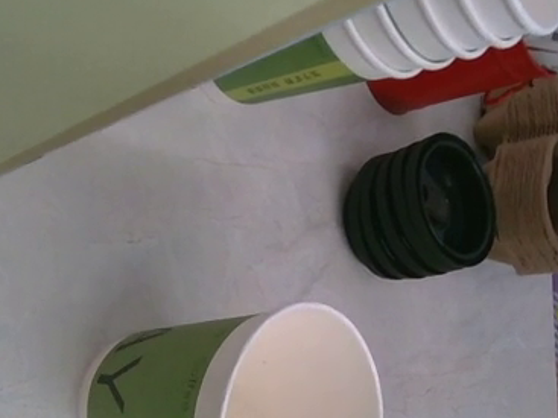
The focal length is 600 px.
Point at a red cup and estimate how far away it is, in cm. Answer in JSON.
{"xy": [508, 67], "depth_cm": 39.6}
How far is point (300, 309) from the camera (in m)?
0.211
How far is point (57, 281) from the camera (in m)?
0.260
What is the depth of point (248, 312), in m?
0.344
